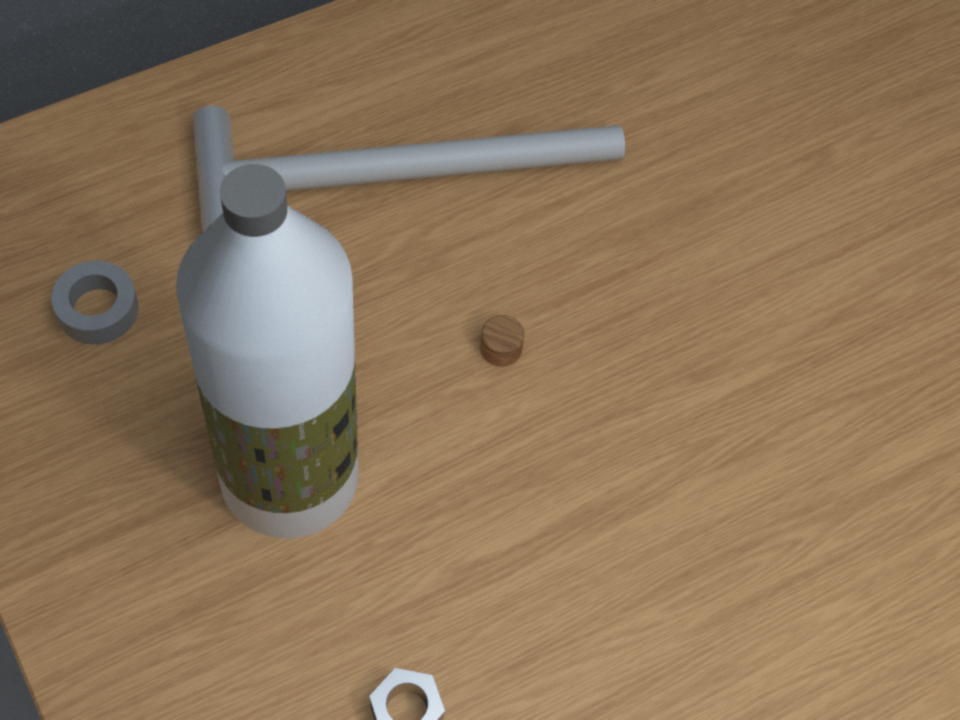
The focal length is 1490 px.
The cylinder located at (502, 340) — depth, in centimeters?
roughly 98.6 cm
Give me the depth of the bottle located at (273, 357). I need it in centimeters.
roughly 73.2 cm
Where along the depth axis is the hammer located at (393, 158), counting from the camera, in centimeters?
roughly 105.0 cm
